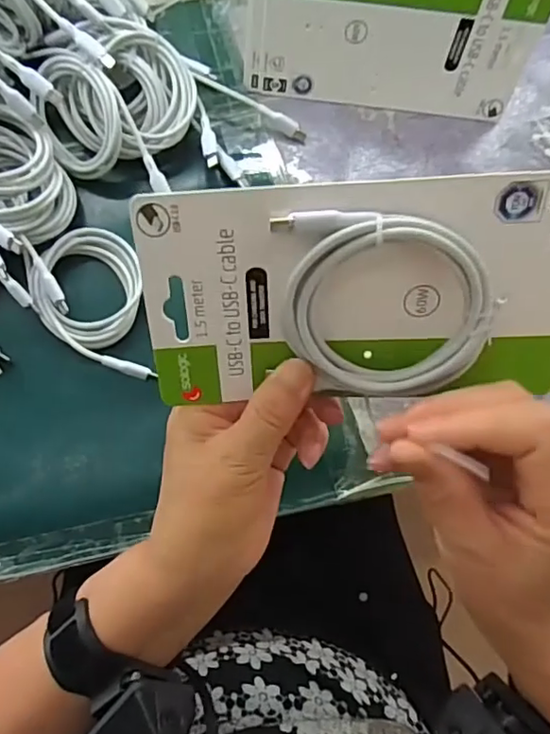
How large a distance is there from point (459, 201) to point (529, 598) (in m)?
0.155

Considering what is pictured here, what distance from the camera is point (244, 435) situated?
0.260 meters

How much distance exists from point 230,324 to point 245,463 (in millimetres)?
62

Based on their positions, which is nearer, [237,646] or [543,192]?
[543,192]

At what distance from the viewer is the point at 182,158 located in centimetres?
43.6

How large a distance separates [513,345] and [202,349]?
14.2cm

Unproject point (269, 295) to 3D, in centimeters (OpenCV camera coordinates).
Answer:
(-0.3, -3.0, 25.1)

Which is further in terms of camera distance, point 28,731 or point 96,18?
point 96,18

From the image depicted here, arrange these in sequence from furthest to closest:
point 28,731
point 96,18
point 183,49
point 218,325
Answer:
point 183,49
point 96,18
point 28,731
point 218,325

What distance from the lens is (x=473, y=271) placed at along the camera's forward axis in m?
0.228

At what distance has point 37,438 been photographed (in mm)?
398

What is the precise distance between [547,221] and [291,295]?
0.100m

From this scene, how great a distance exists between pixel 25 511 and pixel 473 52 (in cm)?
44.1

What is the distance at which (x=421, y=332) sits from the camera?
0.258m

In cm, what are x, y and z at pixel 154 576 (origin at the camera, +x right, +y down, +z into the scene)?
(-5.8, 10.0, 26.6)

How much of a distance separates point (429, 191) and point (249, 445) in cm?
12.7

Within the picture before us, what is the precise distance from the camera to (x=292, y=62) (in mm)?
434

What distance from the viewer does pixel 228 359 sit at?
269mm

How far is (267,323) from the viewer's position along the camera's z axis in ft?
0.851

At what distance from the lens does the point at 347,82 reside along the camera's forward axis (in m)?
0.441

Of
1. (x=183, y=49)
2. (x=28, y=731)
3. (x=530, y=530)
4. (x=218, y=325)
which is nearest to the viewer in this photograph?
(x=530, y=530)

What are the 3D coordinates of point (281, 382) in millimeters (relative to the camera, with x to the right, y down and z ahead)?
(2, 8, 259)

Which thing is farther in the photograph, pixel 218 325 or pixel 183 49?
pixel 183 49
